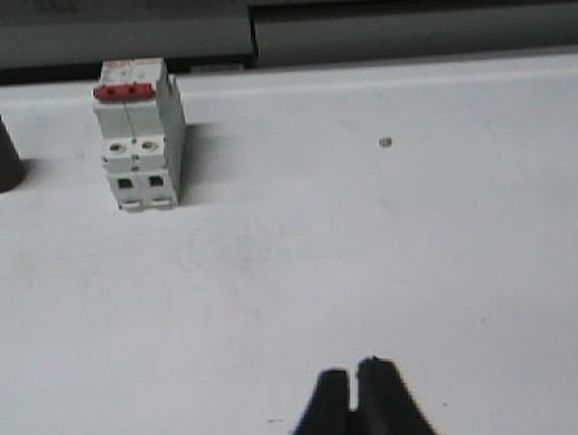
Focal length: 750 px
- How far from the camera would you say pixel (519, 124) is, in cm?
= 48.8
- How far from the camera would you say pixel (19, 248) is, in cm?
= 44.5
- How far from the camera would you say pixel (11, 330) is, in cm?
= 40.4
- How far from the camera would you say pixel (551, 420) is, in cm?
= 33.7
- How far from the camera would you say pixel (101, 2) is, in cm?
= 50.2
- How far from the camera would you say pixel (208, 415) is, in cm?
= 35.7
